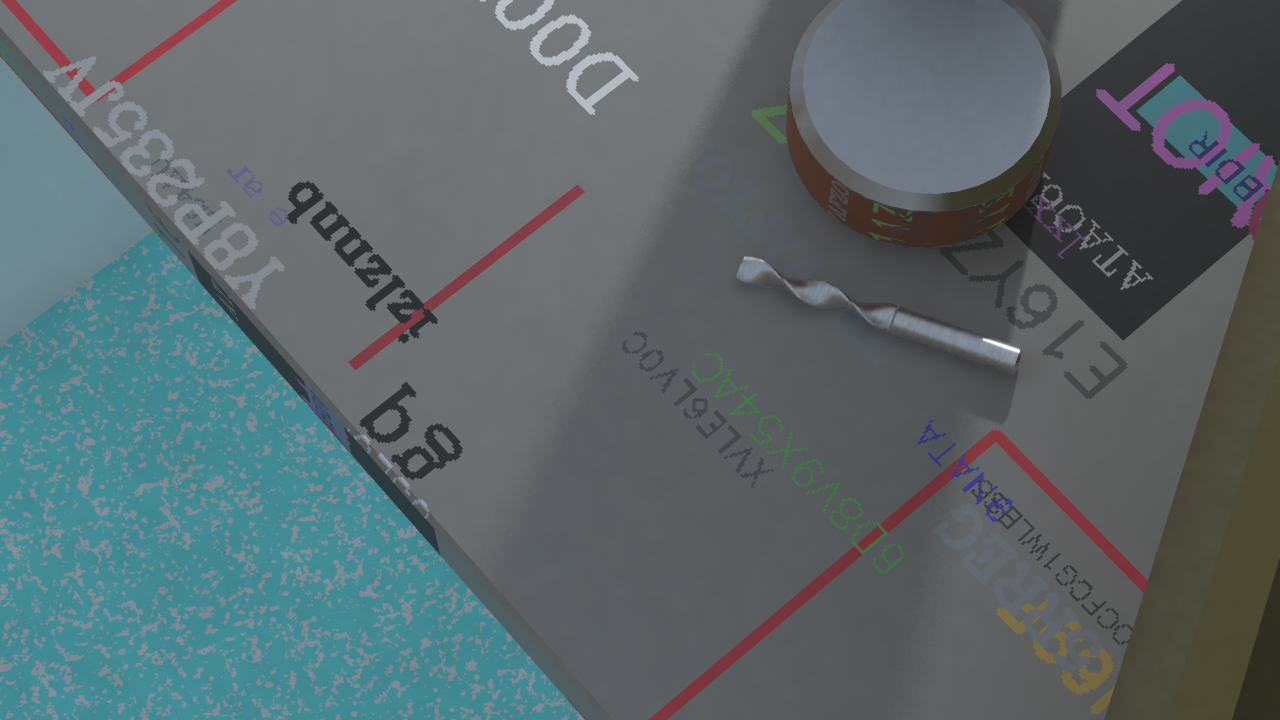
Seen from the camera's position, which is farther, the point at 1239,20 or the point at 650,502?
the point at 1239,20

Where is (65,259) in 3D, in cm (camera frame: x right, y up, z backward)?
(-35.0, 6.1, -170.2)

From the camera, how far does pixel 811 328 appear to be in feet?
2.87

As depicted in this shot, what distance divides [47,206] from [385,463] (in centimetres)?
83.3

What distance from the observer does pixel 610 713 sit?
0.83 meters

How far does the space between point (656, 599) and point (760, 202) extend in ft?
0.45

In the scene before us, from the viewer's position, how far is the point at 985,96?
2.846 feet

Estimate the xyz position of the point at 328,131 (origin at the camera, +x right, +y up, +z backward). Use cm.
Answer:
(-10.1, 7.4, -90.4)

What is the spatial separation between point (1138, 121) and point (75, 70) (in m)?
0.35

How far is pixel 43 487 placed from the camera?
5.541 ft

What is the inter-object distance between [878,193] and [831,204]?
0.03 metres

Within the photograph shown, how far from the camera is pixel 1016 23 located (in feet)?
2.88

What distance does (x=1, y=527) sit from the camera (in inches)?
66.11

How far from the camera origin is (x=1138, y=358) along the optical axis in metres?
0.87

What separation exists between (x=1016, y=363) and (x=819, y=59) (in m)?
0.11

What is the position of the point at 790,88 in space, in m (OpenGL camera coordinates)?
(0.047, 0.085, -0.873)

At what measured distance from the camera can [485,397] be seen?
868 mm

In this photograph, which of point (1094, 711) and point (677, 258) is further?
point (677, 258)

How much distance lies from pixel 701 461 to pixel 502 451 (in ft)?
0.20

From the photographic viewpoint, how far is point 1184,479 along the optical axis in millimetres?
831
